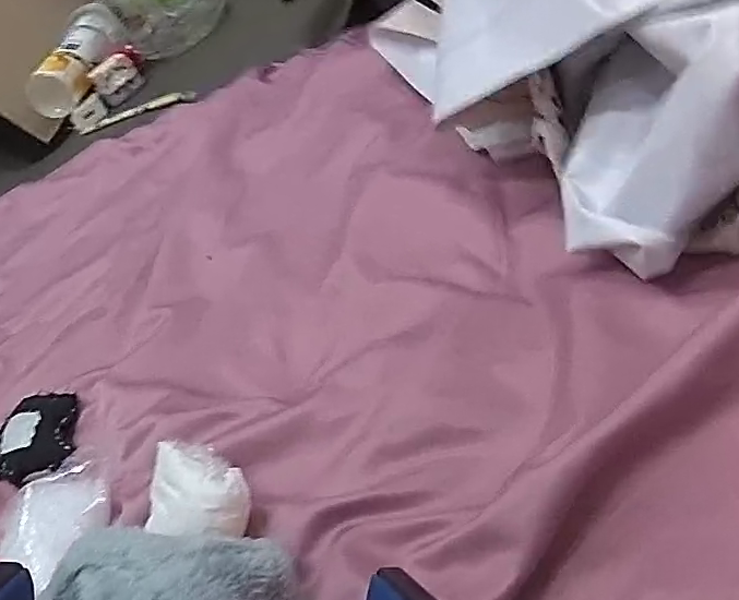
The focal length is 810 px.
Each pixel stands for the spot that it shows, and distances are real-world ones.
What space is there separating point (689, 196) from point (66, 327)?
1.198 ft

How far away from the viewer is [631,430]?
23.9 centimetres

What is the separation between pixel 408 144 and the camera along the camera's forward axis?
1.373 ft

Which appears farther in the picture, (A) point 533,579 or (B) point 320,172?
(B) point 320,172

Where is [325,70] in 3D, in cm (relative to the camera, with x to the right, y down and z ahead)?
(-2.4, -14.9, 51.7)

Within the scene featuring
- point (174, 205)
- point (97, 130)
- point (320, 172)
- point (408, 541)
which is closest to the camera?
point (408, 541)

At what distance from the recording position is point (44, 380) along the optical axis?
0.444 m

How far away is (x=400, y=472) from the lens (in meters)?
0.281

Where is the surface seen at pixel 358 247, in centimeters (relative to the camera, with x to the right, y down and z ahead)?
(-0.5, -2.4, 37.3)

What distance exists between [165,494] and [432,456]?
0.096 metres

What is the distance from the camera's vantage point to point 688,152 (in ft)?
0.908

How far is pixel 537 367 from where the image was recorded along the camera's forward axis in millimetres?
292

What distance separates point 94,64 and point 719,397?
803mm

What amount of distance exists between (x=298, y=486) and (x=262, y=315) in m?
0.116

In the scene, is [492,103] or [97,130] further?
[97,130]

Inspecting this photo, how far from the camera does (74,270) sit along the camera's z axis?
52.7 centimetres

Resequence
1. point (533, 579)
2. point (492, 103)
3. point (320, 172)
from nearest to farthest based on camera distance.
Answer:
1. point (533, 579)
2. point (492, 103)
3. point (320, 172)

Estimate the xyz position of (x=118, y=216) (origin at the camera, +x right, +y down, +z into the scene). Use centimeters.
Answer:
(-17.2, -6.0, 54.7)

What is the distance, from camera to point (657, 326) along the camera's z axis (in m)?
0.282

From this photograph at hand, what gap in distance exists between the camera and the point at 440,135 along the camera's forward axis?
0.413 meters

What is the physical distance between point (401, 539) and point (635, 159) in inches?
6.67

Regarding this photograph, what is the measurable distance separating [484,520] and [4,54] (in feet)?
2.789

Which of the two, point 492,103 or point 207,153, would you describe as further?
point 207,153
